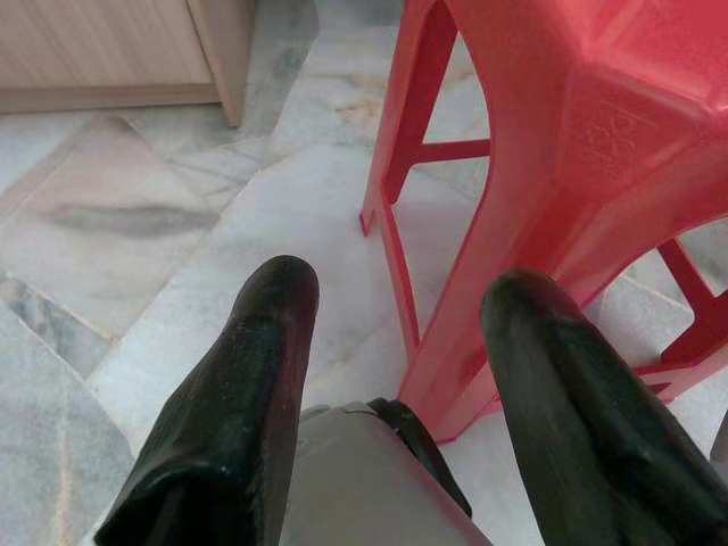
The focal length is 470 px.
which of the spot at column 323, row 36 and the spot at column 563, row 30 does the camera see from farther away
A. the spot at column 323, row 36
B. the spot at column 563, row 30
A. the spot at column 323, row 36
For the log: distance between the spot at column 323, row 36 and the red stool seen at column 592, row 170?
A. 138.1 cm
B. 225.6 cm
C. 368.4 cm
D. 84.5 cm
D. 84.5 cm
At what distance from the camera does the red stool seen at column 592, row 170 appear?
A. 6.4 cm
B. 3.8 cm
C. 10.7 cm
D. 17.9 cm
D. 17.9 cm
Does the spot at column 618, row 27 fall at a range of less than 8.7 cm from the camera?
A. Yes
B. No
B. No
